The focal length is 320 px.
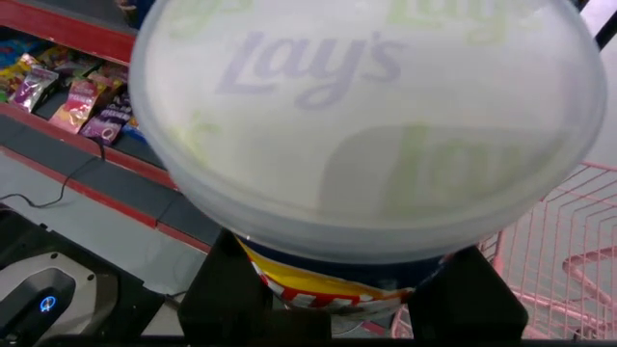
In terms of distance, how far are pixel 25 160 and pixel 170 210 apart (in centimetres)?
73.2

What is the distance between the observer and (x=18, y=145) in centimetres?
137.2

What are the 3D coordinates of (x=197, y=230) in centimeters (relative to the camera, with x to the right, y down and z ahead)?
(-39.5, 20.6, 114.6)

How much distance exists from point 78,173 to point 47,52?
477 millimetres

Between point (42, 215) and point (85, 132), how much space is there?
688mm

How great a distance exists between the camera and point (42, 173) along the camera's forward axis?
135.1 cm

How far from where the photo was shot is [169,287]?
3.717 feet

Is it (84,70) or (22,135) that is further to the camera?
(22,135)

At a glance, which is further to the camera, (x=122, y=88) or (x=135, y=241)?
(x=135, y=241)

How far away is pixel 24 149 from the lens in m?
1.357

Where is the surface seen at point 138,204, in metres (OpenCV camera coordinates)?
(-0.639, 0.117, 1.204)

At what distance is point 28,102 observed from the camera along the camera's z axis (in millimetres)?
906

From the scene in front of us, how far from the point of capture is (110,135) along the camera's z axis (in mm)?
840

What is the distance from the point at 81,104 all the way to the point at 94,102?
0.042 meters

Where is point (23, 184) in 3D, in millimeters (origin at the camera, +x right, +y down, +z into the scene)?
(-1199, 44, 1344)

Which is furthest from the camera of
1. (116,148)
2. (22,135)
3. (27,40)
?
(22,135)

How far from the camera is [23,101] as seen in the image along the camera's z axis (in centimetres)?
90.9

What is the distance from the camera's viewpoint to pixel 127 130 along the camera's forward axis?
33.03 inches

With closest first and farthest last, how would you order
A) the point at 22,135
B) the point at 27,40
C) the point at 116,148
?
1. the point at 116,148
2. the point at 27,40
3. the point at 22,135

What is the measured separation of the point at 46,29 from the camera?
0.441m

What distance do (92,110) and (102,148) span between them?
0.129m

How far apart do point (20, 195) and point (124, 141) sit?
883 millimetres

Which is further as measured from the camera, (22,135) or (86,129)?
(22,135)
